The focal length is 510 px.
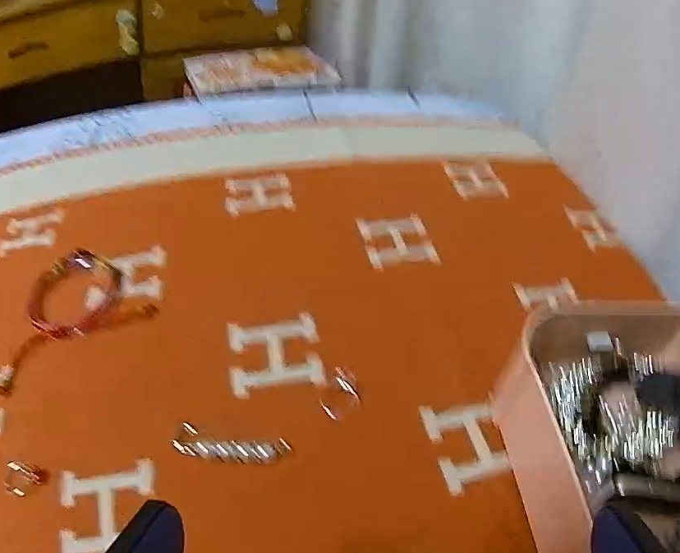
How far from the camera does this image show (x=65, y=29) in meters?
0.835

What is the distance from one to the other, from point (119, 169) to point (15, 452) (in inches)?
9.88

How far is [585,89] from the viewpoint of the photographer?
38.6cm

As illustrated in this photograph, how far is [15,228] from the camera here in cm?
32.5

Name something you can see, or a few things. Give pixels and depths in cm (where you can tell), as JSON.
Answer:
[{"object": "red string bracelet", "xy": [73, 303]}, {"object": "orange blanket", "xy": [303, 550], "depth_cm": 18.0}, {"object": "white curtain", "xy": [631, 16], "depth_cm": 31.0}, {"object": "silver pin", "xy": [233, 447], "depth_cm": 21.3}, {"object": "pink open box", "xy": [537, 459], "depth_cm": 18.9}, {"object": "clear ring", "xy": [344, 394]}]

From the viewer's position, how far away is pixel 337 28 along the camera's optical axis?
89.5 cm

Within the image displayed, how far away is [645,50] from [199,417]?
393 mm

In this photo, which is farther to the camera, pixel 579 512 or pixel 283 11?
pixel 283 11

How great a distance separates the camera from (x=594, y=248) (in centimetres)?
35.0

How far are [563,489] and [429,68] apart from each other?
0.600 metres

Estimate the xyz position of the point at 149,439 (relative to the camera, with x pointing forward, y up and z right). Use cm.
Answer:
(21.2, -7.1, -8.9)

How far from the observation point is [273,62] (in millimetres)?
870

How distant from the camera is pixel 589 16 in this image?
357mm

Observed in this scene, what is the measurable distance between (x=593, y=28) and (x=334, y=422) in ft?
1.244

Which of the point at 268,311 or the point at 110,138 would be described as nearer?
the point at 268,311

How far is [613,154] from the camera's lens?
14.59 inches

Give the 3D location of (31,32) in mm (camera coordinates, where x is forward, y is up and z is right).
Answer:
(808, 529, -630)

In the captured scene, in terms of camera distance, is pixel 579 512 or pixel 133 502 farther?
pixel 133 502
